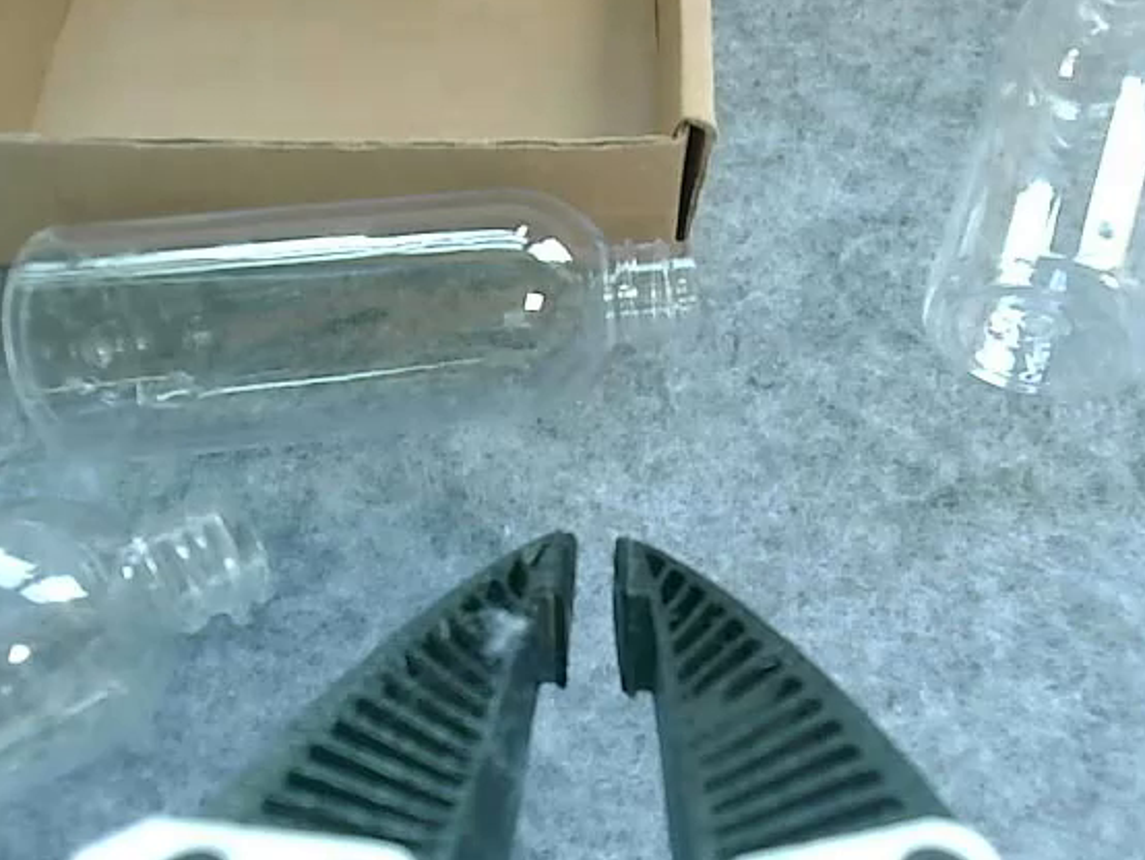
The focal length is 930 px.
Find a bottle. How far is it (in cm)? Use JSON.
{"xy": [226, 331], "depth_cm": 15.9}
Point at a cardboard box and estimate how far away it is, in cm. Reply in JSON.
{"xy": [170, 65], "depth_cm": 21.2}
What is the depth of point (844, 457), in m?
0.17
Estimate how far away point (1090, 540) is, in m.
0.17
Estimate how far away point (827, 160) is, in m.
0.21
